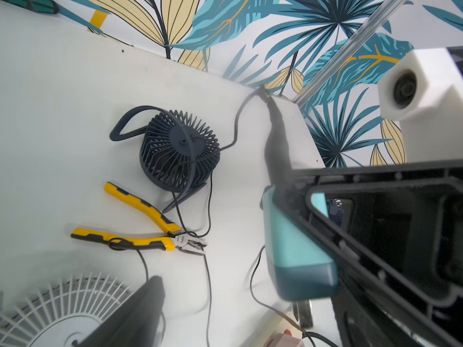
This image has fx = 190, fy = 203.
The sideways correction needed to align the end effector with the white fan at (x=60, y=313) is 16.3cm to the left.
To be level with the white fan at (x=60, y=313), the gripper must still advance 3.7cm.
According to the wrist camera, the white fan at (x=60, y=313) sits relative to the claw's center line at 9.3cm down.
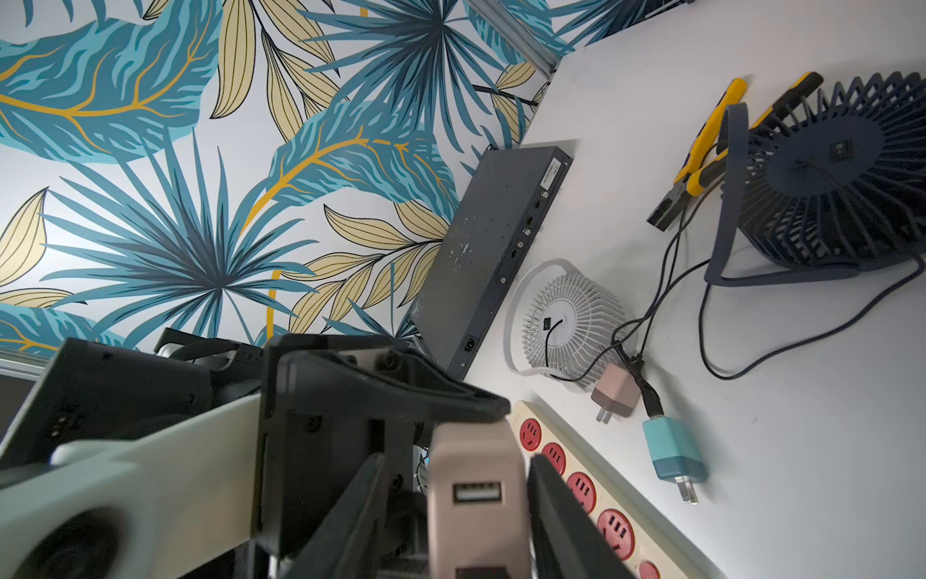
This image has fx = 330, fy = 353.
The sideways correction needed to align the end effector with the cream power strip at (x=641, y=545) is 16.2cm to the right.
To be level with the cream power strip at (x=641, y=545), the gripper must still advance 9.8cm.
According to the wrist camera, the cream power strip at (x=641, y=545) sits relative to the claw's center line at 23.1cm down.
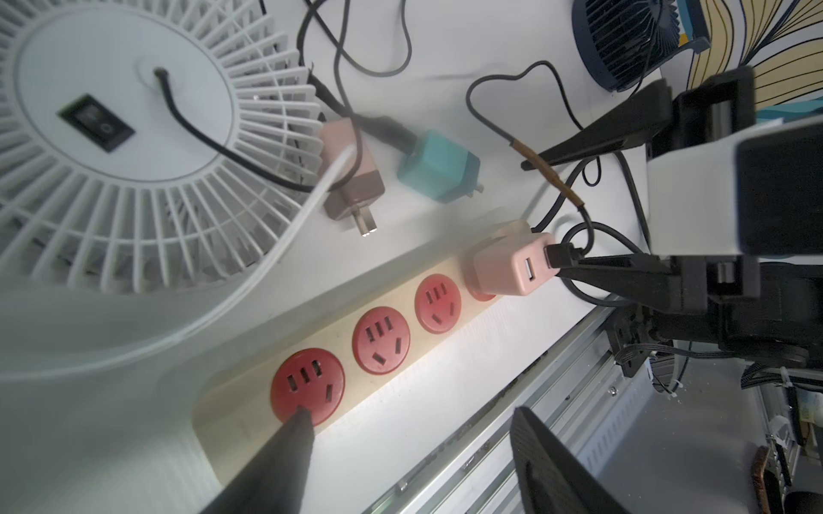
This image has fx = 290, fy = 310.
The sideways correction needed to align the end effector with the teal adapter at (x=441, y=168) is 2.1cm to the right.
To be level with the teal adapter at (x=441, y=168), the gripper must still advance 13.5cm.
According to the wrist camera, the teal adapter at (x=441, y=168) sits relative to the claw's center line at 4.9cm up.
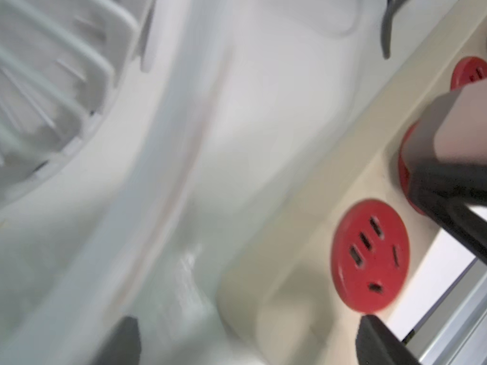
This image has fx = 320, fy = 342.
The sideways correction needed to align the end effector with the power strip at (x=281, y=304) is 1.1cm to the right.
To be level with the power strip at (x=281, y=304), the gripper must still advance 0.8cm.
